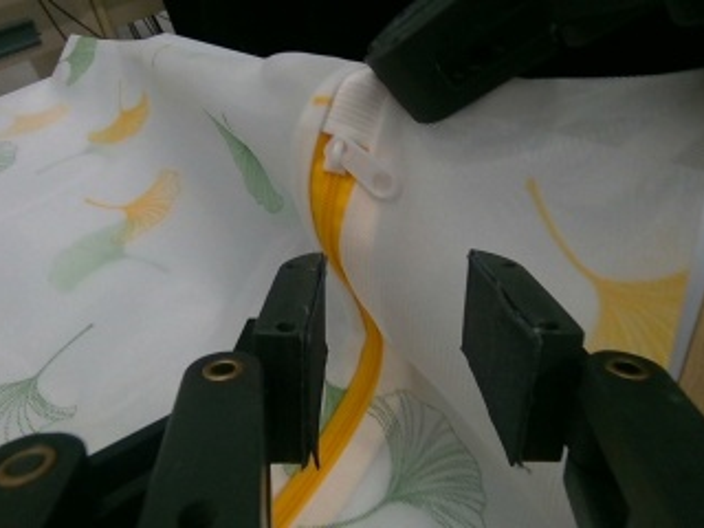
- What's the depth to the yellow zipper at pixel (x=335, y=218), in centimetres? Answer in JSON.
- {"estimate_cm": 13.8}
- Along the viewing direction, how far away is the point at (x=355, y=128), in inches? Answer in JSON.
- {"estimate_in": 5.1}
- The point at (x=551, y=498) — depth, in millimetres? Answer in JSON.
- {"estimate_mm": 141}
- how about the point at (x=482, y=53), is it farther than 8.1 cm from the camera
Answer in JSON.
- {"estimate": true}
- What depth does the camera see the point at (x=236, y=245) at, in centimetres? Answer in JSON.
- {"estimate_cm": 23.8}
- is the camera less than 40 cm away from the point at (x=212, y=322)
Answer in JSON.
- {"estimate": true}
